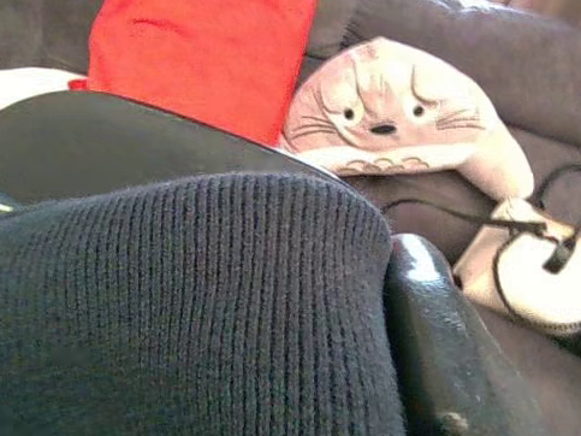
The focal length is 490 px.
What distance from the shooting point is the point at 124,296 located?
0.063 m

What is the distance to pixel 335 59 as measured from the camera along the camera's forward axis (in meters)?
0.900

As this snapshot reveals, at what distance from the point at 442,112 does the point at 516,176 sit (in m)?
0.181

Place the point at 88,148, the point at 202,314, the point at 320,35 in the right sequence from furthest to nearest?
the point at 320,35 → the point at 88,148 → the point at 202,314

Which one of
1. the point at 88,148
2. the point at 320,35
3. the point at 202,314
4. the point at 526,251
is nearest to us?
the point at 202,314

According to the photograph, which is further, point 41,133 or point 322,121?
point 322,121

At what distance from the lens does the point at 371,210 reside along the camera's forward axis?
0.074 meters

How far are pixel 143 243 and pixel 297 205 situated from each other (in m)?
0.021

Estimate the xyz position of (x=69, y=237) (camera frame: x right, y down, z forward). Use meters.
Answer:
(-0.031, 0.003, 0.068)

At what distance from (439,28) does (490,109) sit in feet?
0.716

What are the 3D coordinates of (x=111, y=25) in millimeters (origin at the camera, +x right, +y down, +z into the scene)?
(-314, -336, 857)

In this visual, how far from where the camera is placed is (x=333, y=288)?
6.2 cm

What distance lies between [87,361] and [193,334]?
0.014 m

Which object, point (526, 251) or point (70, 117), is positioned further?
point (526, 251)

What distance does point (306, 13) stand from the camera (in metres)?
0.939

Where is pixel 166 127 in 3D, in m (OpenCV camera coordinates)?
(-0.112, -0.082, 0.445)

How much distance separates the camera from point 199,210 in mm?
66

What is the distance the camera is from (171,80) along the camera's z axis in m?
0.841

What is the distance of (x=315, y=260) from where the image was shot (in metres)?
0.063

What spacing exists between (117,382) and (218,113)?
0.829 meters

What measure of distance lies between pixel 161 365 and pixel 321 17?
1.022 m

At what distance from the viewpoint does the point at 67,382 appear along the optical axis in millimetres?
61
